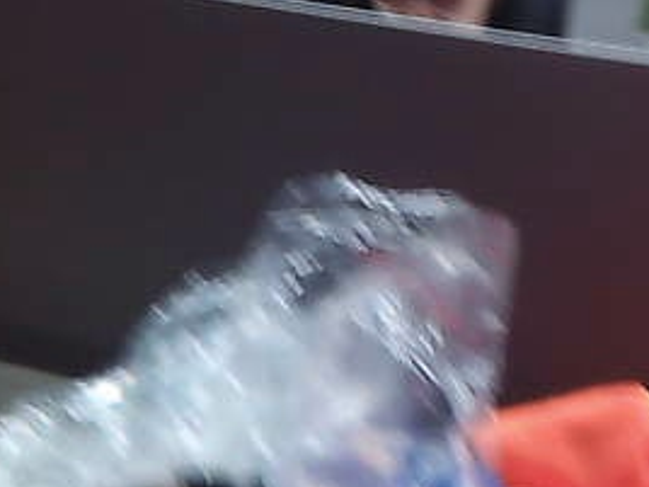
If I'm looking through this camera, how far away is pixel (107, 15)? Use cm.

80.0 centimetres

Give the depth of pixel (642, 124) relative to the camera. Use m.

0.681 metres

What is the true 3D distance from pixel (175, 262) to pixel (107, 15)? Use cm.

17.7 centimetres

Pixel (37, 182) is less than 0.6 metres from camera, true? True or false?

False

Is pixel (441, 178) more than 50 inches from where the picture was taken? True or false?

False

